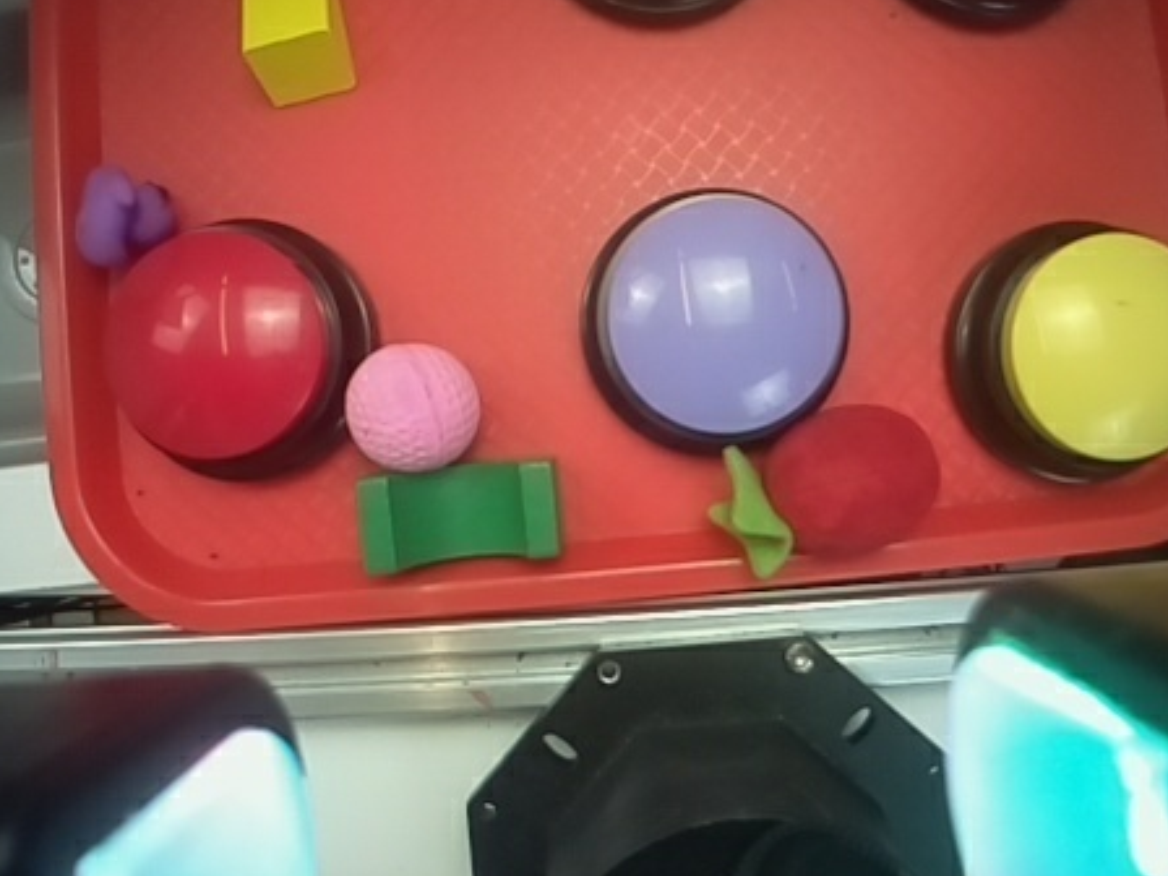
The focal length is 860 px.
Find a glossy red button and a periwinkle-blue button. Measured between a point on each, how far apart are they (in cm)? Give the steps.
Glossy red button: at (228, 340), depth ≈ 28.7 cm
Periwinkle-blue button: at (720, 319), depth ≈ 29.3 cm
Difference in the image plane ≈ 16.7 cm
Depth difference = 29.3 - 28.7 = 0.6 cm
Total distance = sqrt(difference in the image plane^2 + depth difference^2) = sqrt(16.7^2 + 0.6^2) = 16.7 cm
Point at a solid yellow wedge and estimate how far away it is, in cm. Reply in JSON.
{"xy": [295, 11], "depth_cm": 30.1}
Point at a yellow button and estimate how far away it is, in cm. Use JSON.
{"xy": [1111, 345], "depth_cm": 28.5}
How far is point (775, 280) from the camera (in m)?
0.293
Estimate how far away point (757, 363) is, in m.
0.294
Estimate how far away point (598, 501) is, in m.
0.321
